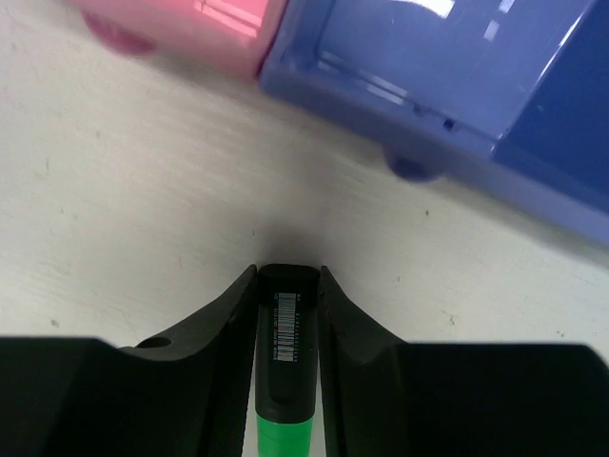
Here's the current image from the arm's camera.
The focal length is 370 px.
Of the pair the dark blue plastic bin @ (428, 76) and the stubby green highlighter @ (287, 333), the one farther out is the stubby green highlighter.
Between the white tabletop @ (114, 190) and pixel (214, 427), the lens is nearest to pixel (214, 427).
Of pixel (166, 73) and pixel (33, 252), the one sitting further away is pixel (33, 252).
